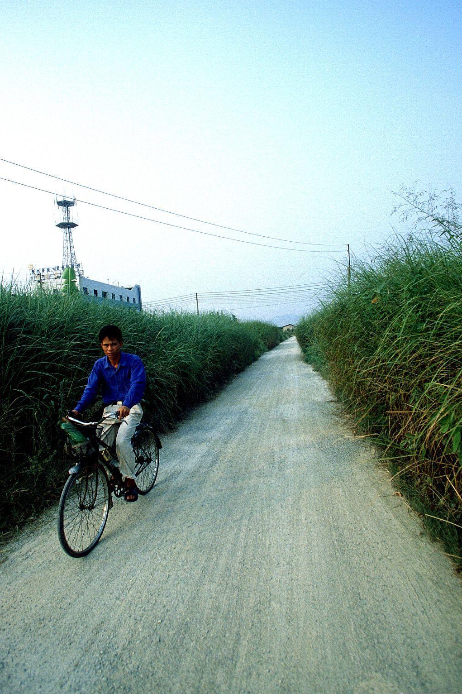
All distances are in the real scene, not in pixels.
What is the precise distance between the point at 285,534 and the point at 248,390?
25.1 ft

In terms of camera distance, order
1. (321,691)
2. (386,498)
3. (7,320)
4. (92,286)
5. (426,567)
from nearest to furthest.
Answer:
(321,691), (426,567), (386,498), (7,320), (92,286)

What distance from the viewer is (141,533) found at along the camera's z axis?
3334mm

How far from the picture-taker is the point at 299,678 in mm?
1873

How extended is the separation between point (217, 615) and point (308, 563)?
0.74 meters

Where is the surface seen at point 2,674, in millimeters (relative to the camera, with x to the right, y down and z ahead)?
(-1170, 1675, 2053)

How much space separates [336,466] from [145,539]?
7.48 feet

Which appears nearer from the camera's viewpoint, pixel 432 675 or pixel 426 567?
pixel 432 675

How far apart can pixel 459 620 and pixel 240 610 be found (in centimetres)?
117

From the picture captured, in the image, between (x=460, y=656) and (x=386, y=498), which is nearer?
(x=460, y=656)

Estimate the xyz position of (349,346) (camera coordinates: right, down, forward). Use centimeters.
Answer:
(153, -1, 525)

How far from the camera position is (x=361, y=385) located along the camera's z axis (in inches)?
190

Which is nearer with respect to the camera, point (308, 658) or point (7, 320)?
point (308, 658)

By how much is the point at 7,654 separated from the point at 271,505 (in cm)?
219

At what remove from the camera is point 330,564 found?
2.72 meters

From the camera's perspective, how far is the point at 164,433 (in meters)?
6.62

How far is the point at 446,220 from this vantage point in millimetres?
3811

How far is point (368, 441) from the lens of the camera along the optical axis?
205 inches

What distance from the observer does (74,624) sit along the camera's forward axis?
2.33 meters

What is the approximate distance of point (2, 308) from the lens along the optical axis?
4.64 metres

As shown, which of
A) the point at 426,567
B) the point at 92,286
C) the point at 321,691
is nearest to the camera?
the point at 321,691

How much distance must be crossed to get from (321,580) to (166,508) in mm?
1680

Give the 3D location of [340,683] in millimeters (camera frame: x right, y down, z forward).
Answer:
(498, 1526, 1832)
